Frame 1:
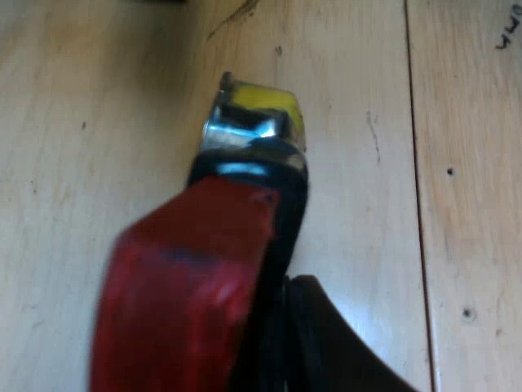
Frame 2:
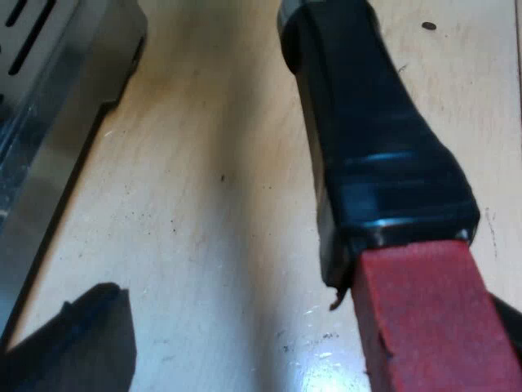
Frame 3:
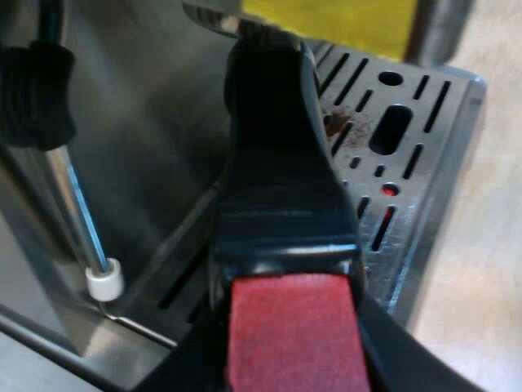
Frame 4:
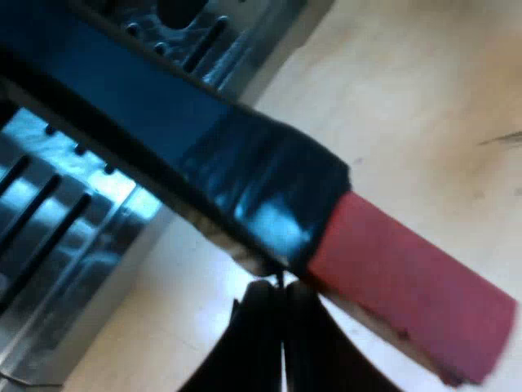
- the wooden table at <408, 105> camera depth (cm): 33.3
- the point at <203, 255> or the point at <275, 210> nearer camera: point at <275, 210>
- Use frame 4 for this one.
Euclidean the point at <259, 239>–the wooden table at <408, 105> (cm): 27.1
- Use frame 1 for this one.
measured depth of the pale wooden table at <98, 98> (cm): 27.5
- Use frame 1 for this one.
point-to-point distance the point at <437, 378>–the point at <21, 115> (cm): 24.7
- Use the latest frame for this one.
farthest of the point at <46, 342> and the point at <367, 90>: point at <367, 90>
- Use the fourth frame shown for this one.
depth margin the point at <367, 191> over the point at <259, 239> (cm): 22.5
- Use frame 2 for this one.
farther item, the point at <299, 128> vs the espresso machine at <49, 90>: point at <299, 128>
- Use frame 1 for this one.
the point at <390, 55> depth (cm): 27.6
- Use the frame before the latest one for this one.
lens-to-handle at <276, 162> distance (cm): 9.0
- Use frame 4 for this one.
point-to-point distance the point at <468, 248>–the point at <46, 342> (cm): 25.2
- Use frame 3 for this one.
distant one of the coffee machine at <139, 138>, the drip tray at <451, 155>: drip tray
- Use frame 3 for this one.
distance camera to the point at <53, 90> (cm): 13.0
